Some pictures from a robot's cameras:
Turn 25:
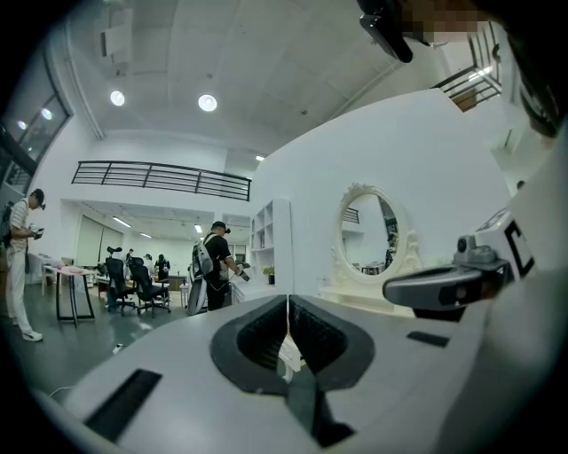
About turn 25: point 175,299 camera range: 10.2 ft
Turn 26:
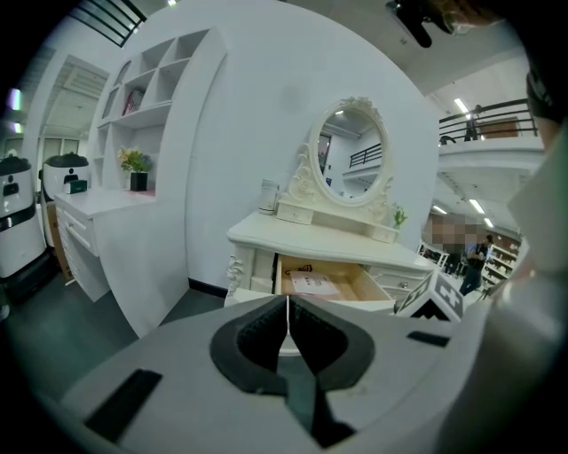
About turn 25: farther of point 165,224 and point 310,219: Point 165,224
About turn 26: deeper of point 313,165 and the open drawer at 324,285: Point 313,165
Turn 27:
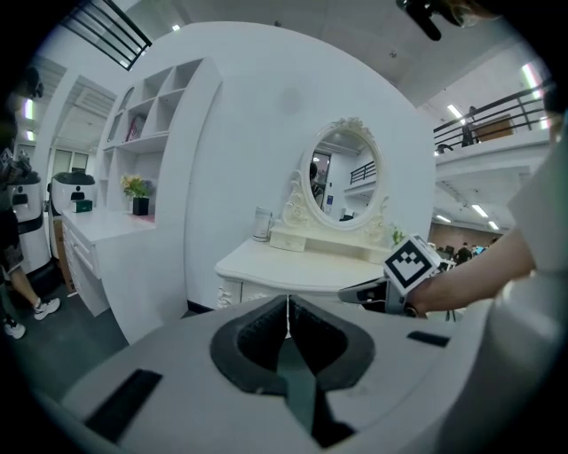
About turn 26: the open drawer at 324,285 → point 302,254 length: 0.5 ft
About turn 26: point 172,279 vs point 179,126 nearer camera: Point 179,126
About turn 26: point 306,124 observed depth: 2.2 ft
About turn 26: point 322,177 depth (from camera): 2.3 ft
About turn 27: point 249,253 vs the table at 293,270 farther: Point 249,253
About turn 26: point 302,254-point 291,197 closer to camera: Point 302,254
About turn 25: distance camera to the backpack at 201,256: 4.8 ft
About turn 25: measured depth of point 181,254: 15.7 ft
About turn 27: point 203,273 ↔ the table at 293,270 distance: 2.5 ft
